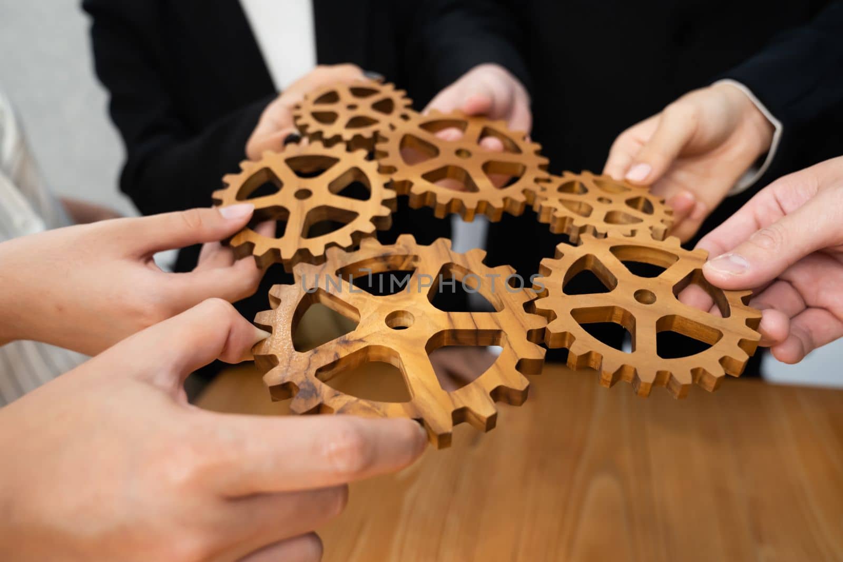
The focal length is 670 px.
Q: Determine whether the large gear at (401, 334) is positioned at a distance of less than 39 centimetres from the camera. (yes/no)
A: Yes
